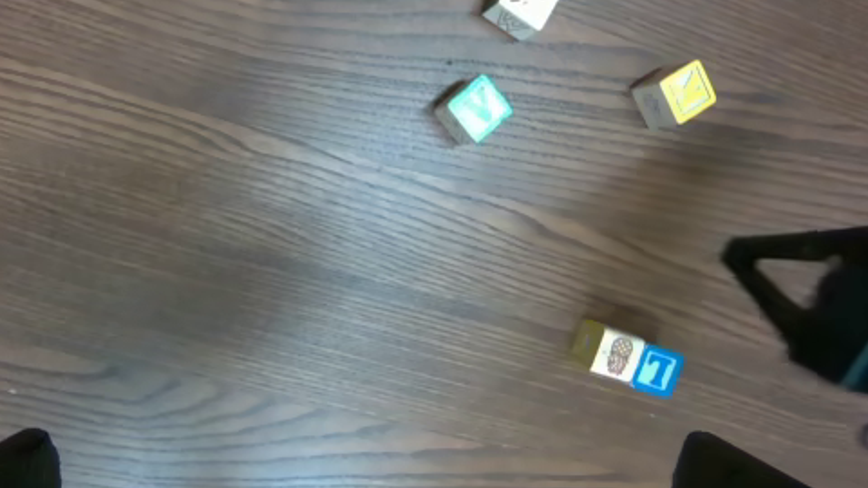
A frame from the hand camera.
finger-to-green block near column 476, row 109 gap: 28.2 centimeters
remaining TCP advance to the cream block near column 521, row 0: 29.6 centimeters
the cream block near column 521, row 0 L/R of the gripper: Right
